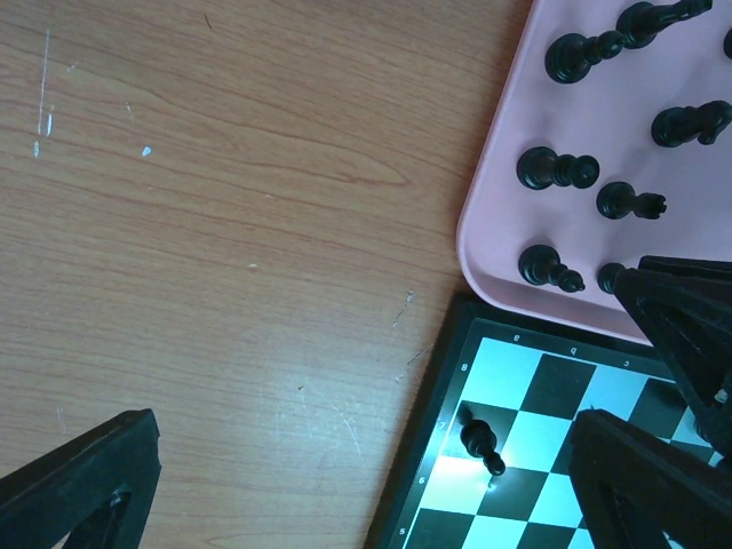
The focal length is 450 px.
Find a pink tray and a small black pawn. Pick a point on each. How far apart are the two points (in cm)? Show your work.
Pink tray: pixel (598, 117), depth ≈ 20.0 cm
Small black pawn: pixel (570, 60), depth ≈ 18.2 cm
Offset across the image ≈ 2.7 cm
Depth offset = 20.0 − 18.2 = 1.8 cm
Distance = √(offset across the image² + depth offset²) = √(2.7² + 1.8²) = 3.2 cm
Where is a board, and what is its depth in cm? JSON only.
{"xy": [522, 374], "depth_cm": 21.4}
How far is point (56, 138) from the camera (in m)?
0.172
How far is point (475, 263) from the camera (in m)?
0.208
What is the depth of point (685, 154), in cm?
21.2
